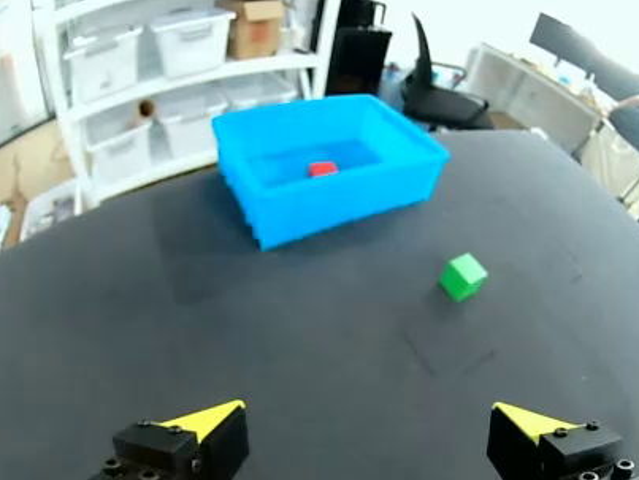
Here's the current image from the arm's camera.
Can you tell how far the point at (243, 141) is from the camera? 15.7 in
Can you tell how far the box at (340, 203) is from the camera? 12.9 in
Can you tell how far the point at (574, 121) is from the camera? 78.4 in
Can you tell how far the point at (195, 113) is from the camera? 50.5 in
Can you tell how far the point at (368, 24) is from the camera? 59.2 in
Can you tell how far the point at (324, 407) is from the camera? 8.6 in
